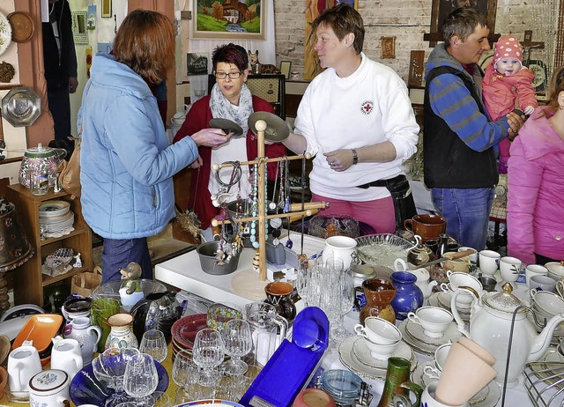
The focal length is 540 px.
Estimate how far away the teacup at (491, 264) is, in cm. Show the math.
Endpoints: (489, 250), (489, 275)
True size ~ 9.3 cm
Size in the image = 275 - 250 = 25 px
Depth = focal length * true size / size in the image = 540 * 9.3 / 25 = 200.9 cm
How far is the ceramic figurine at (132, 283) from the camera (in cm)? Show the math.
Endpoints: (128, 264), (132, 307)
True size ~ 14.1 cm
Size in the image = sqrt((132 - 128)**2 + (307 - 264)**2) = 43 px
Depth = focal length * true size / size in the image = 540 * 14.1 / 43 = 177.1 cm
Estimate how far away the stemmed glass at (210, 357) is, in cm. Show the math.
Endpoints: (207, 328), (210, 387)
True size ~ 15.2 cm
Size in the image = sqrt((210 - 207)**2 + (387 - 328)**2) = 59 px
Depth = focal length * true size / size in the image = 540 * 15.2 / 59 = 139.1 cm
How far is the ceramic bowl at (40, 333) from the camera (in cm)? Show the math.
Endpoints: (12, 348), (62, 316)
True size ~ 18.2 cm
Size in the image = sqrt((62 - 12)**2 + (348 - 316)**2) = 59 px
Depth = focal length * true size / size in the image = 540 * 18.2 / 59 = 166.6 cm
